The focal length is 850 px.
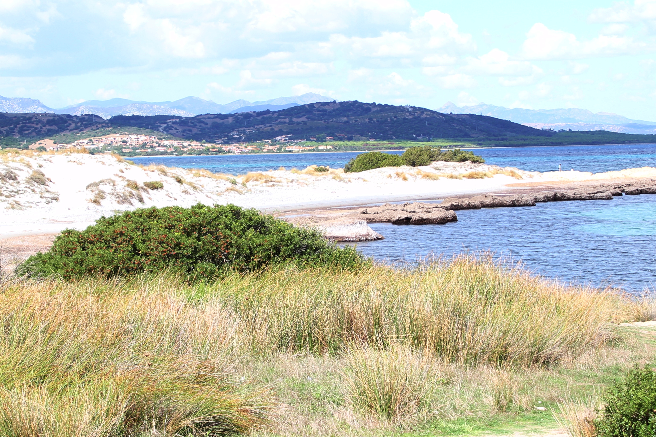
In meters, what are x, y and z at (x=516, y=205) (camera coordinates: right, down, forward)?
(10.17, -0.74, 47.33)

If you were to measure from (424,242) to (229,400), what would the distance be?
890 inches

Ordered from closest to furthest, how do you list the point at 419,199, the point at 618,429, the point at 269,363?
1. the point at 618,429
2. the point at 269,363
3. the point at 419,199

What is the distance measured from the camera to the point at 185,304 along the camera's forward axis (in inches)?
429

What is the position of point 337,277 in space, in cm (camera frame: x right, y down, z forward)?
(14, 91, 1333)

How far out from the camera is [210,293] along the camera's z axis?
11.9 metres

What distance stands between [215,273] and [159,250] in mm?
994

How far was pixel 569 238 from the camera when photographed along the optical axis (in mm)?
32498

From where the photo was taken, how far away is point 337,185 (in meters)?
56.0

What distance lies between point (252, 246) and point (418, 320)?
12.2 ft

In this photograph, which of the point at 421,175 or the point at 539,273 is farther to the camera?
the point at 421,175

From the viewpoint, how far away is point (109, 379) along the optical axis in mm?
7842

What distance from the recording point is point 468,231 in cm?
3502

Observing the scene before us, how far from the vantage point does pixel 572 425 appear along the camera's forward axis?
7.38 metres

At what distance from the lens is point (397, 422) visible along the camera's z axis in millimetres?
8739

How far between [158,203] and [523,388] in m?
32.3

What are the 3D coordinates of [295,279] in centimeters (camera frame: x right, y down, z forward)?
(-50, 91, 1289)

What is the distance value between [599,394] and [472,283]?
3773mm

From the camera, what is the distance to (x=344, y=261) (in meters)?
14.8

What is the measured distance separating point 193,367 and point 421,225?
29266mm

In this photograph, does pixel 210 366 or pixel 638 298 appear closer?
pixel 210 366

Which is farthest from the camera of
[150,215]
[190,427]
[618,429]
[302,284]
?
[150,215]
